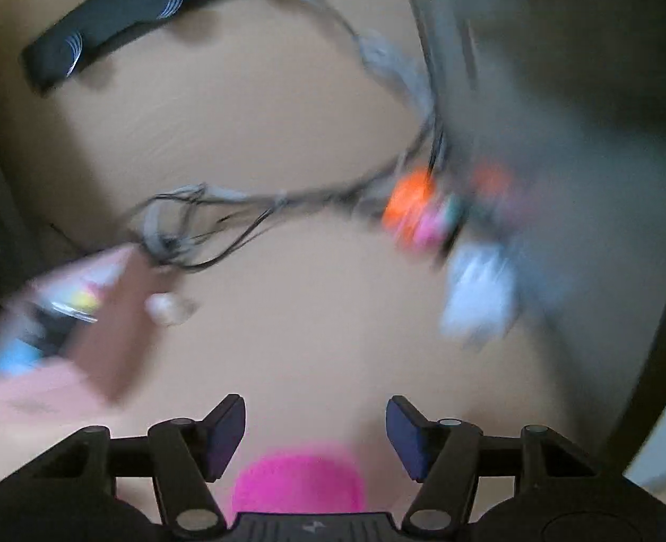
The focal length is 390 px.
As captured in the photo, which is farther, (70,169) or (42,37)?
(70,169)

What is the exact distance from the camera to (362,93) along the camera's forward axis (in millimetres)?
440

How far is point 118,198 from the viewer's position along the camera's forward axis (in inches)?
19.74

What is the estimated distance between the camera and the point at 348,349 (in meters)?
0.280

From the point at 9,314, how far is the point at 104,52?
0.468 metres

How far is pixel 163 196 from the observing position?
442 millimetres

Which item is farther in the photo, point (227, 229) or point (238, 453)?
point (227, 229)

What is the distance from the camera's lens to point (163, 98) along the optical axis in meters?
0.433

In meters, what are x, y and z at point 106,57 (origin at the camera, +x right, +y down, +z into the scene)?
(-0.284, -0.284, 0.395)

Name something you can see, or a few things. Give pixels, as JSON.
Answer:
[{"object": "blurred pink brush", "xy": [298, 482]}]

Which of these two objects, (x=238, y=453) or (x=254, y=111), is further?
(x=254, y=111)

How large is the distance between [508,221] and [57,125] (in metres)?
0.568

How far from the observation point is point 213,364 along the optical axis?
0.304 metres

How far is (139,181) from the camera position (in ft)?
1.611

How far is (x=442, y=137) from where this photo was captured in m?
0.432

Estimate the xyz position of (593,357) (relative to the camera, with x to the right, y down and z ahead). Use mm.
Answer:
(121, 37, 151)

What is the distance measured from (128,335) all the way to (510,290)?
1.096 ft

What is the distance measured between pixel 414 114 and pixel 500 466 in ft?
1.468
